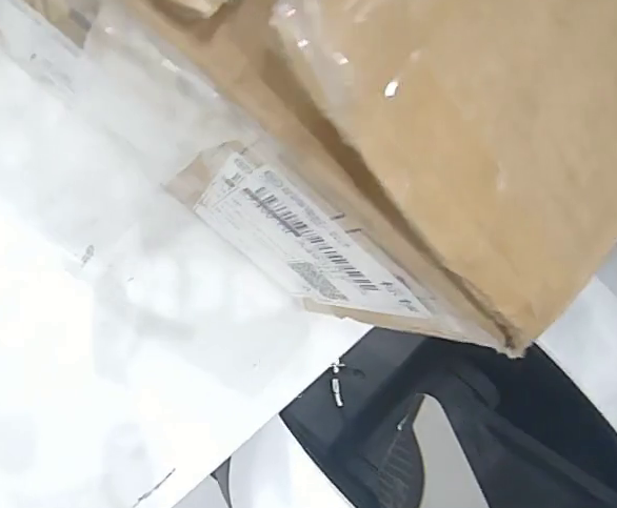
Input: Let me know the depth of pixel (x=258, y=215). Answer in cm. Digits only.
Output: 20.9
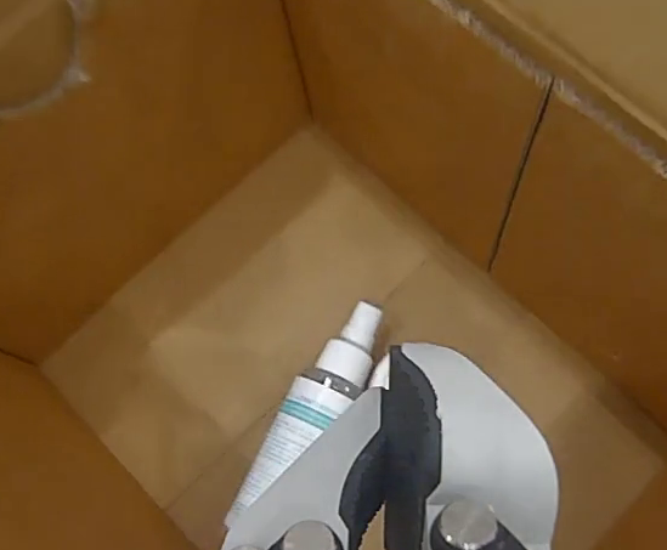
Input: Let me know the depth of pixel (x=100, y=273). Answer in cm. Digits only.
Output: 33.3
